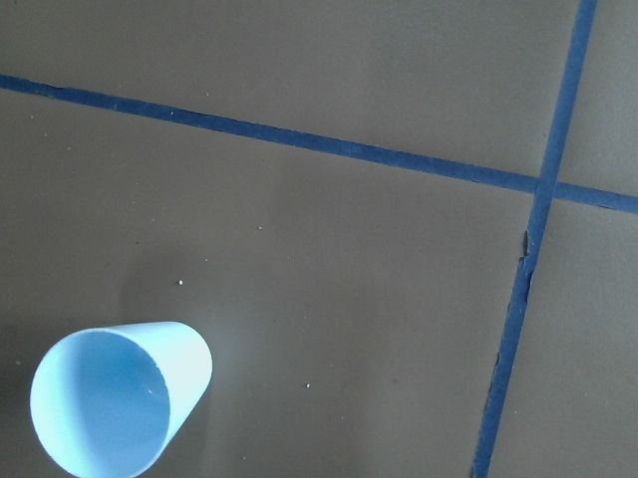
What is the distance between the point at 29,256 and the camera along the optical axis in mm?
323

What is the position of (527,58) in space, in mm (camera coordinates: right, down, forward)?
(127, -110, 283)

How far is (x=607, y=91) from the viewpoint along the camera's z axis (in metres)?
0.28

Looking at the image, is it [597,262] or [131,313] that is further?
[131,313]

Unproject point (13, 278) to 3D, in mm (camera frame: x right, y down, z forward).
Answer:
(-217, 29, 325)

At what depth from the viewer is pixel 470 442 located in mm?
287

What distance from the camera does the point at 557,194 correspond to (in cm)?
28.1

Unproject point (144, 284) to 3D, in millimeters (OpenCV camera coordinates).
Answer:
(-120, 32, 313)

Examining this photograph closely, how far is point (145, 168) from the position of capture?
1.026ft

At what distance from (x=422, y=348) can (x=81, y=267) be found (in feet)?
0.78

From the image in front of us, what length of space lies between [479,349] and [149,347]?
0.636ft

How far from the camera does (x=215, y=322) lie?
0.31 m

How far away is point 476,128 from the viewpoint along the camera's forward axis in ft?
0.94

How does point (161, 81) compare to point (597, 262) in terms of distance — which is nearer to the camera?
point (597, 262)

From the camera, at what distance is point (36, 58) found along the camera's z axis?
322 mm

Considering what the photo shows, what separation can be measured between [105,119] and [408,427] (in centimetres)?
28.8

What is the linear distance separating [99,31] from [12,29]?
0.07 metres

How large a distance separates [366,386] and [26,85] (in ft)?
1.02

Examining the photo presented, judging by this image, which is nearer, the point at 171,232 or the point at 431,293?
the point at 431,293

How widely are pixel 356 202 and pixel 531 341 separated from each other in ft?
0.45

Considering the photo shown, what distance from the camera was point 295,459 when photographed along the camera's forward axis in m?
0.30
